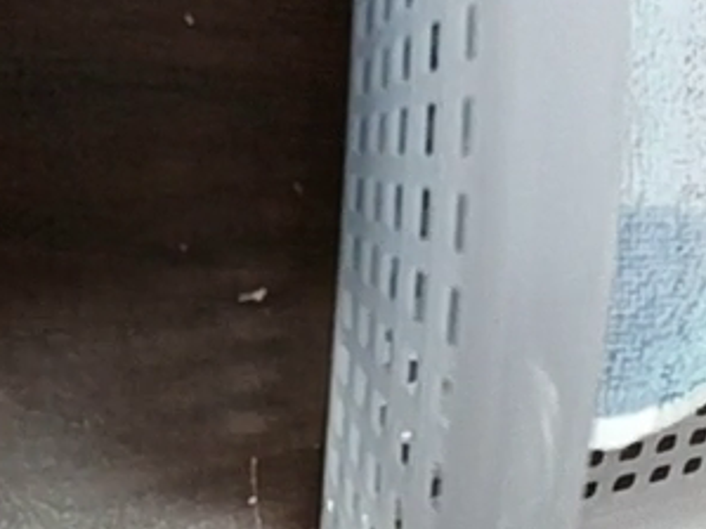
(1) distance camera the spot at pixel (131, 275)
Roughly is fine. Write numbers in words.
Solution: One hundred forty-seven millimetres.
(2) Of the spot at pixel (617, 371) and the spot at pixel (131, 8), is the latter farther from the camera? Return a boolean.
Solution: True
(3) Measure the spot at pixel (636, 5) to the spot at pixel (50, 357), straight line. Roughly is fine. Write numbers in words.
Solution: One hundred eighteen millimetres.
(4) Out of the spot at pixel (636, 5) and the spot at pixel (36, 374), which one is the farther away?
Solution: The spot at pixel (36, 374).
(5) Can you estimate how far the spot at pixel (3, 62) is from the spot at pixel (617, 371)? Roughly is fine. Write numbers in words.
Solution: One hundred sixteen millimetres.
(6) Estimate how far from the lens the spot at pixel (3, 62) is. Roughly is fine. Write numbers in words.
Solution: One hundred thirty millimetres.
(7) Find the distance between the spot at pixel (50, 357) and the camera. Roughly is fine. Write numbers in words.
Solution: One hundred forty-two millimetres.
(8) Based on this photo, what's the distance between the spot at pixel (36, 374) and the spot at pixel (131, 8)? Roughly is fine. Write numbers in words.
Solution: Seventy-two millimetres.
